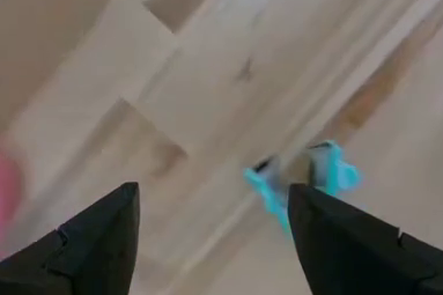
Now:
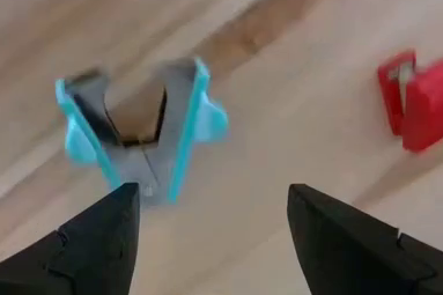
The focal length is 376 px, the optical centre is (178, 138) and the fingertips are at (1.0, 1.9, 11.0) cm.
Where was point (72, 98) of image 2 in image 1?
[261, 177]
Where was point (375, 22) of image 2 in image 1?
out of view
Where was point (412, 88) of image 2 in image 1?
out of view
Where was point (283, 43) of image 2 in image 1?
[379, 114]
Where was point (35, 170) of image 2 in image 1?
[232, 228]
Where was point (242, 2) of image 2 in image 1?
[346, 96]
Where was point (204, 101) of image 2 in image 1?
[339, 163]
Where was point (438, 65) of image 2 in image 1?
out of view
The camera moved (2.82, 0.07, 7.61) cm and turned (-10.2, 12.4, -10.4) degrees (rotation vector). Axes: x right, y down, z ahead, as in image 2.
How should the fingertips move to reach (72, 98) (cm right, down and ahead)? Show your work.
Match in image 1: (261, 177)
Lens distortion: small
Without the rotation = (261, 177) rotated by (10.2, -12.4, 10.4) degrees = (176, 117)
Disparity in x = 176 - 72 = 104 px
Pixels from centre = 176 - 178 = -2 px
Depth = (focal length * move right - pixels from centre * move ahead) / disparity = (376 * 2.82 - (-2) * 7.61) / 104 = (1060.32 - (-15.22)) / 104 = 1075.54 / 104 = 10.3 cm
Right of the camera = (x - centre x) * depth / focal length = (72 - 178) * 10.3 / 376 = -2.9 cm
Down from the camera = (y - centre y) * depth / focal length = (98 - 138) * 10.3 / 376 = -1.1 cm
Offset = (right, down, depth) - fingertips = (-2.9, -1.1, 10.3) - (1.0, 1.9, 11.0) = (-3.9, -3.0, -0.7) cm
Would closing now pinch that exact spot? no
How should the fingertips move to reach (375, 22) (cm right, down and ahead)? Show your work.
Match in image 1: out of view, so can't triangulate
Estimated depth ≈ 13.9 cm
Right of the camera = (x - centre x) * depth / focal length = (375 - 178) * 13.9 / 376 = 7.3 cm
Down from the camera = (y - centre y) * depth / focal length = (22 - 138) * 13.9 / 376 = -4.3 cm
Offset = (right, down, depth) - fingertips = (7.3, -4.3, 13.9) - (1.0, 1.9, 11.0) = (6.3, -6.2, 2.9) cm
Would closing now pinch that exact spot? no
